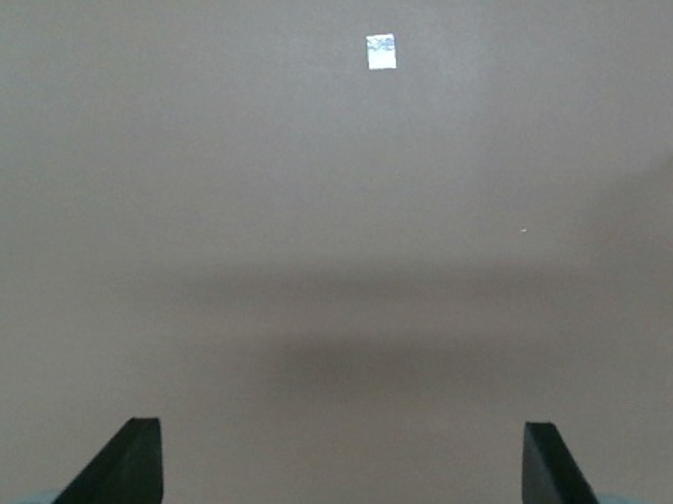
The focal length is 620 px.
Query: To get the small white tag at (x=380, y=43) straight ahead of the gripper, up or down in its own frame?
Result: up
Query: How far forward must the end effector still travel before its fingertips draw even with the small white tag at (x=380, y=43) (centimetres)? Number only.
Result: 40.1
